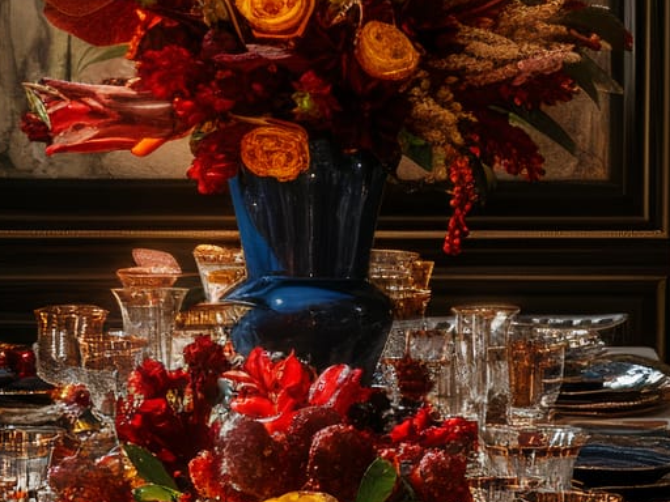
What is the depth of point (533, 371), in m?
2.699
